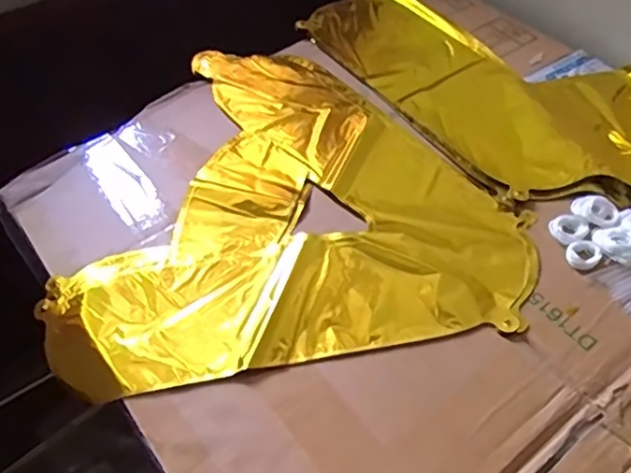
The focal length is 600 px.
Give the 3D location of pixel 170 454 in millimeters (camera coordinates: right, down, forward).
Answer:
(-95, 143, 388)

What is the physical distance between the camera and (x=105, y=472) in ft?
3.00

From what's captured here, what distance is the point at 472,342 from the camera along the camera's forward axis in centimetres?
42.6

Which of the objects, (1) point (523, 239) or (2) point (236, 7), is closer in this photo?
(1) point (523, 239)

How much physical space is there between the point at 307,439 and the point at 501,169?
296 mm

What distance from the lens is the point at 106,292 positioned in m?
0.47

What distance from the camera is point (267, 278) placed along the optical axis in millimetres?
463

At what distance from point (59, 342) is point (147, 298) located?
0.237ft

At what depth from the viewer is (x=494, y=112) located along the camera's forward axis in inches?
22.69

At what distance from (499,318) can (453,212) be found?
10.7cm

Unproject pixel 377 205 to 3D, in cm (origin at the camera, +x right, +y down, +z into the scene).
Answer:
(5.3, -2.7, 50.9)

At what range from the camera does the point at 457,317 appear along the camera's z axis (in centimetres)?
43.7

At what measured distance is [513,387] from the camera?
0.41 metres

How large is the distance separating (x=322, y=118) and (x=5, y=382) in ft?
3.32

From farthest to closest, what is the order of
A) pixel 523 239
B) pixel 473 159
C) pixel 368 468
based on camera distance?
pixel 473 159 → pixel 523 239 → pixel 368 468

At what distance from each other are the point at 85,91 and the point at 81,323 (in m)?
0.61

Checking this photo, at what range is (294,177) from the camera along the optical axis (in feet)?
1.74

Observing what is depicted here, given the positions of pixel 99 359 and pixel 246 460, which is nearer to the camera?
pixel 246 460

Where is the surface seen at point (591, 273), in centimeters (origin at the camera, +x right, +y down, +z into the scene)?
(21.2, 2.8, 46.1)

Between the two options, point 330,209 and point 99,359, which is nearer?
point 99,359

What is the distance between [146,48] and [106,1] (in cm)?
14.2

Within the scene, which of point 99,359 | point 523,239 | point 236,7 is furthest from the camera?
point 236,7

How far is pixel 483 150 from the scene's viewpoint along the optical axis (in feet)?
1.80
